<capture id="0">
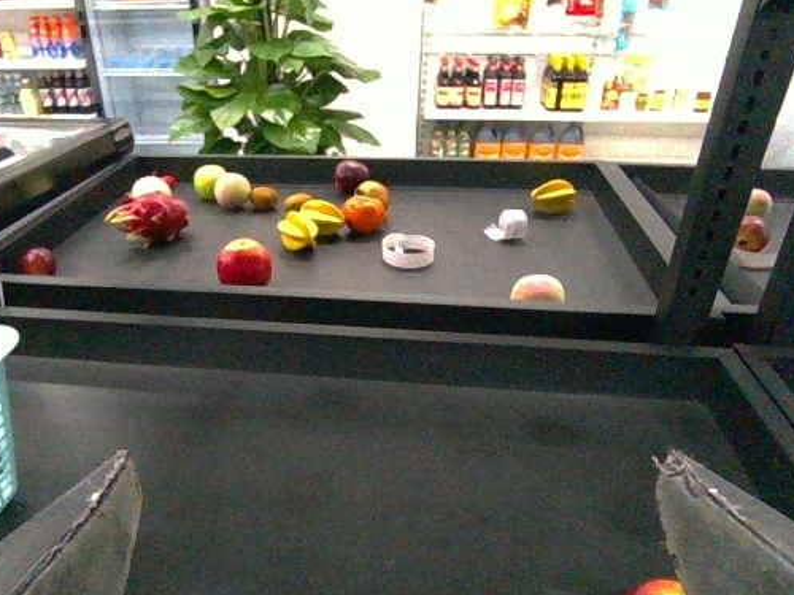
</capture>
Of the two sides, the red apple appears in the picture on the left.
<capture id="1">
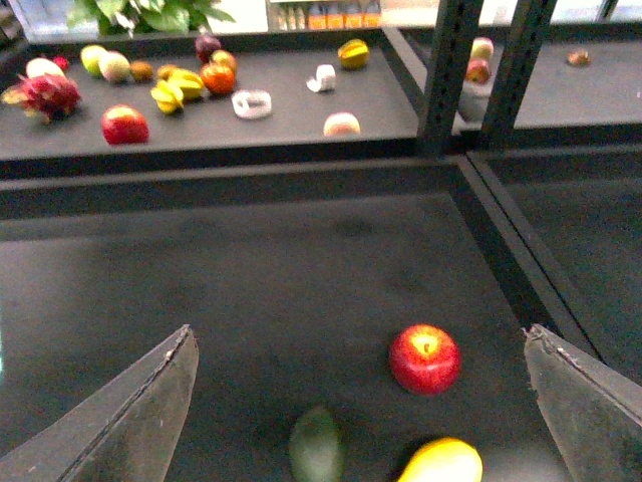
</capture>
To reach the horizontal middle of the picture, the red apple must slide left.
